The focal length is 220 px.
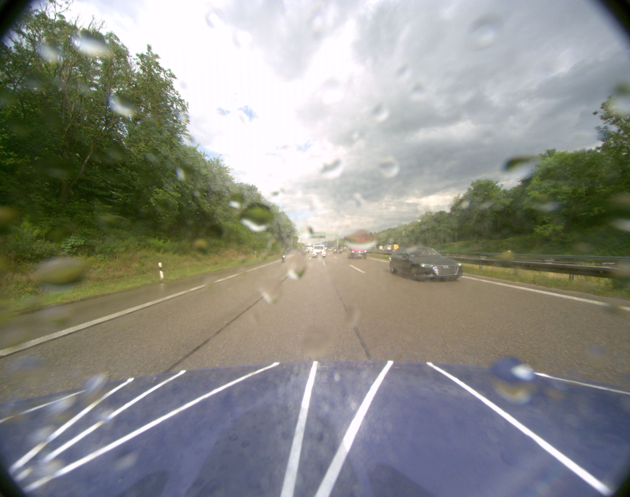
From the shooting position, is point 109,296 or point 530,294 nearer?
point 530,294

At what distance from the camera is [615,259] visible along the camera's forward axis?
69.2 ft

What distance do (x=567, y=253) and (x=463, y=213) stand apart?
42.0 meters

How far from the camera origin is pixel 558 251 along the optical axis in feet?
96.4

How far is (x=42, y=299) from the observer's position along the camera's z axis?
8735mm

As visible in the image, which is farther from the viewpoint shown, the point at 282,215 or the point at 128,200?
the point at 282,215

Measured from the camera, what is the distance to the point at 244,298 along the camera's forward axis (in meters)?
7.53

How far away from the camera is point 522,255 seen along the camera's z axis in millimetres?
31114

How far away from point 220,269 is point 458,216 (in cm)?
7210

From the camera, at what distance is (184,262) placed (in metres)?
19.5

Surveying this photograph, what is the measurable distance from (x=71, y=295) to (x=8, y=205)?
7.71 m

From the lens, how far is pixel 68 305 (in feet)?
24.7

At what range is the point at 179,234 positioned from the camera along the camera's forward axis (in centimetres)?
2403

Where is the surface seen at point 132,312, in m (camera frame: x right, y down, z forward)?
(-5.19, 1.74, 6.24)

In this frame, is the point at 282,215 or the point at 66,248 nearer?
the point at 66,248

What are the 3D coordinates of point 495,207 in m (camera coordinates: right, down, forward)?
(47.57, -11.65, 58.70)

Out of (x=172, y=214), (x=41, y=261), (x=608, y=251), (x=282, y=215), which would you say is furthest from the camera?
(x=282, y=215)

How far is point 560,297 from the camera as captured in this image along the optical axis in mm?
6623

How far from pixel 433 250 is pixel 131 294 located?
71.1 metres

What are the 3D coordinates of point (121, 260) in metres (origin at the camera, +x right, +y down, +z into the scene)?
(-11.57, 0.59, 13.16)

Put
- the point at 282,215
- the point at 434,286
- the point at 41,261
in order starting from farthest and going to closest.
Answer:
the point at 282,215
the point at 41,261
the point at 434,286

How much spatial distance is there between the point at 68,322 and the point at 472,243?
64.4m

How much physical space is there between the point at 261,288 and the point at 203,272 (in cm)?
998
